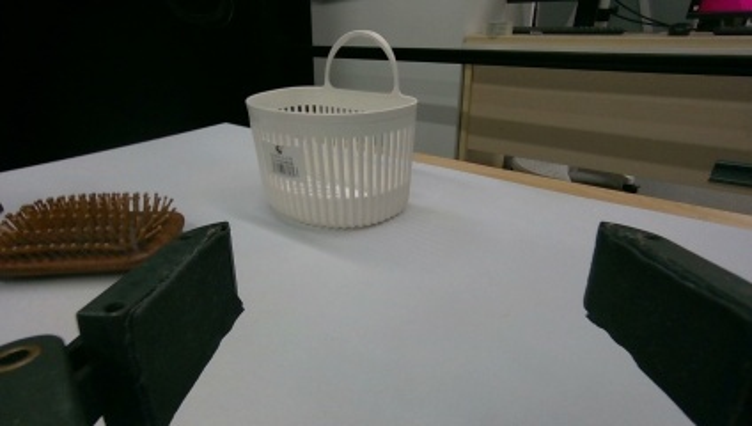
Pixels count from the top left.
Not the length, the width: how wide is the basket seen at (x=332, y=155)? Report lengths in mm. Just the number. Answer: 139
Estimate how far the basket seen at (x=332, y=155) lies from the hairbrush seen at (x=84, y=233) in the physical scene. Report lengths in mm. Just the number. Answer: 185
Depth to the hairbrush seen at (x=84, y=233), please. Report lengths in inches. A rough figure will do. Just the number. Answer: 11
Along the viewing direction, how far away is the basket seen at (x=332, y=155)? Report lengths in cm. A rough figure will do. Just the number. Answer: 30
